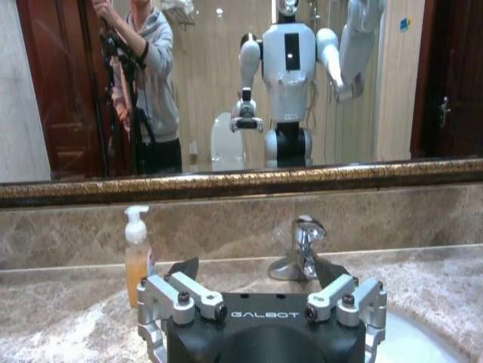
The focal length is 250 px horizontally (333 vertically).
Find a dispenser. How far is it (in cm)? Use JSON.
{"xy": [137, 253], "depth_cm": 41.8}
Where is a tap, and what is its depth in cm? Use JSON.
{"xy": [302, 250], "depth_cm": 42.6}
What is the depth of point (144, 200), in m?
0.495
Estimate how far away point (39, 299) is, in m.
0.444
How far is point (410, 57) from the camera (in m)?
1.356
